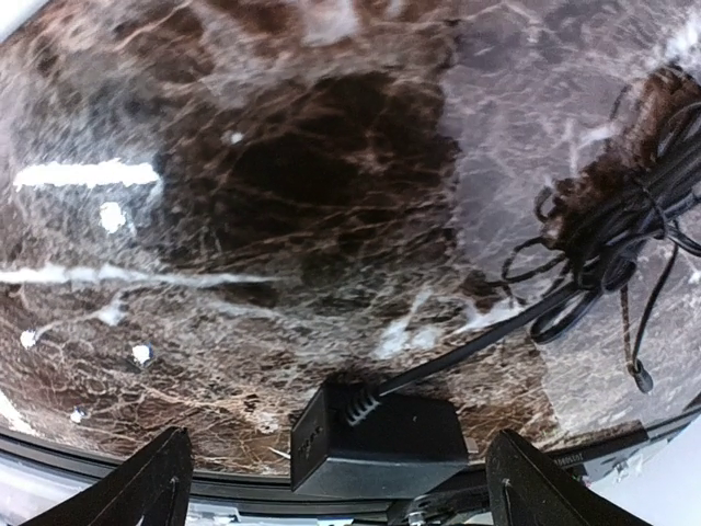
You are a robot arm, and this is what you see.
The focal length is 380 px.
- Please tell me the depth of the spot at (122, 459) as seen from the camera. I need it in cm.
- Estimated at 14.3 centimeters.
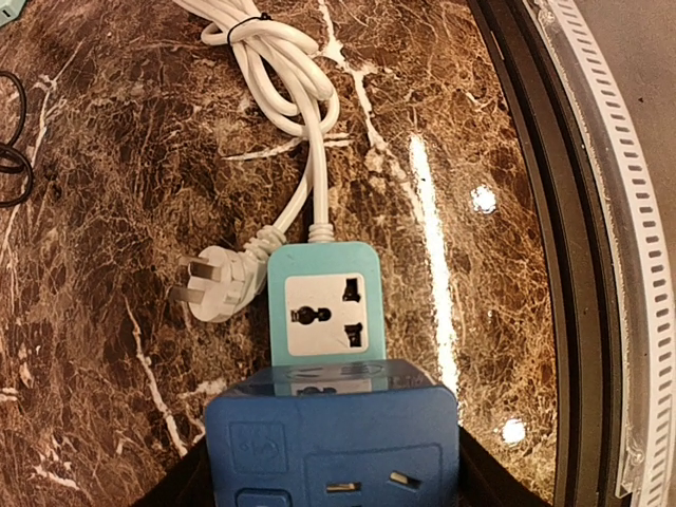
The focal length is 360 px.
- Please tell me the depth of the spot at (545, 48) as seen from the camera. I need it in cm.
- Estimated at 21.8 centimeters.
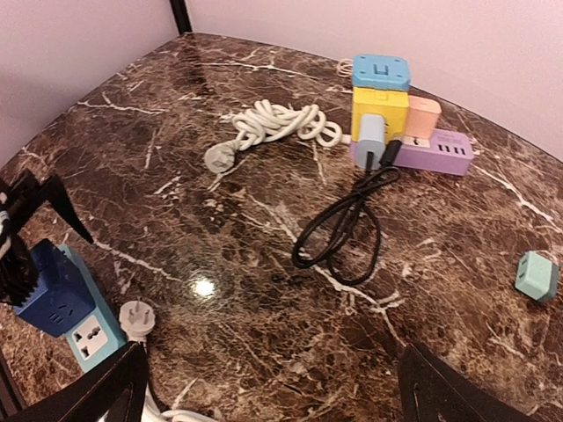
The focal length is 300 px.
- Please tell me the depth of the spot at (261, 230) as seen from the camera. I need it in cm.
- Estimated at 31.5 centimeters.
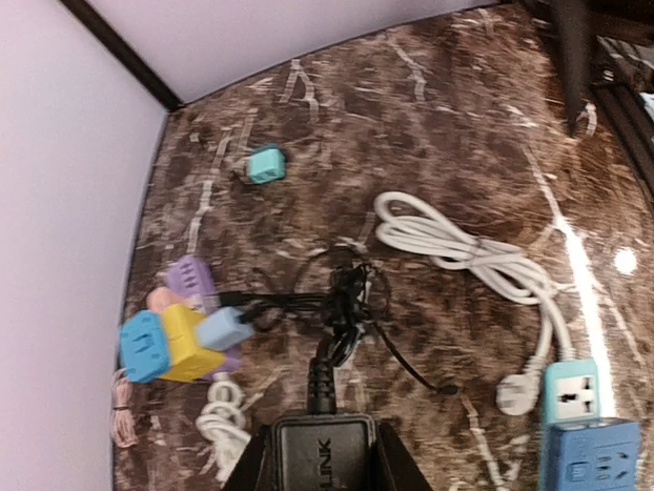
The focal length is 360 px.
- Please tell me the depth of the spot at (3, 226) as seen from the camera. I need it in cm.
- Estimated at 34.4 centimeters.
